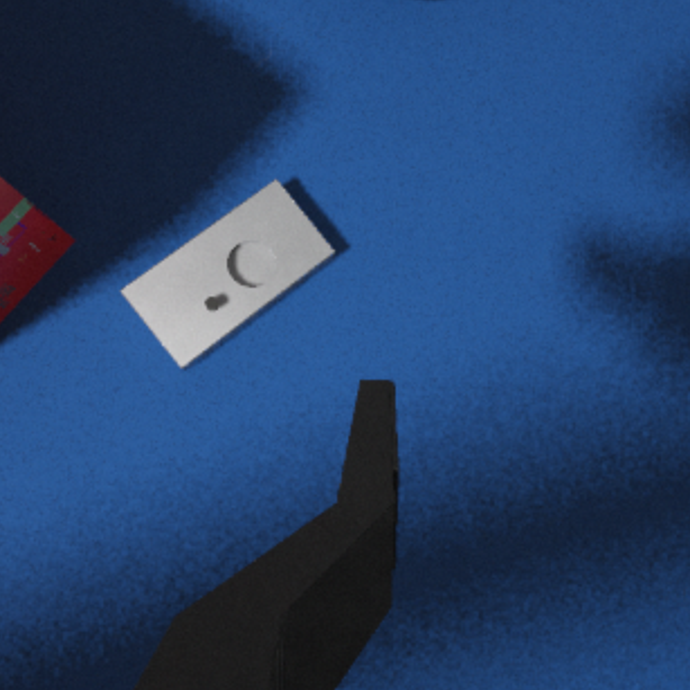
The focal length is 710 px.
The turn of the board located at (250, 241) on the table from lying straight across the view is 39 degrees.
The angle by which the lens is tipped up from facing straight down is 8 degrees.
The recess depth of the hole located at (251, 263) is 5mm.
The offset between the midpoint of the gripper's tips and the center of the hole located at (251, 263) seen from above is 76mm.
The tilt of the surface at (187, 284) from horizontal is 0 degrees.
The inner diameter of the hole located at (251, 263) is 18mm.
